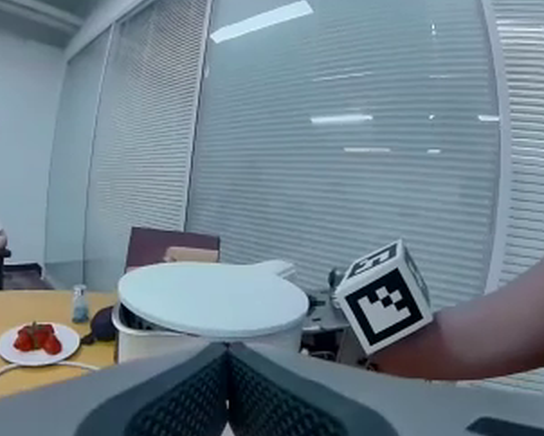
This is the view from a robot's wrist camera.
From where the camera sits, does point [339, 310] lie nearer than the kettle near [211, 301]?

nope

What's the camera's distance to point [195, 222]?

roughly 3.7 feet

From the camera's point of view, which is nearer: point [240, 197] or point [72, 199]?

point [240, 197]

How far off is point [15, 224] from whoever took this picture?

roughly 6.7 feet

If I'm looking through this camera, how far away is point [90, 99]?

roughly 5.8 feet

Can you tell how far point [136, 139] is from the camera?

roughly 4.5 feet

What is the true 3D distance from point [195, 222] to the kettle near [211, 301]?

roughly 3.3 feet

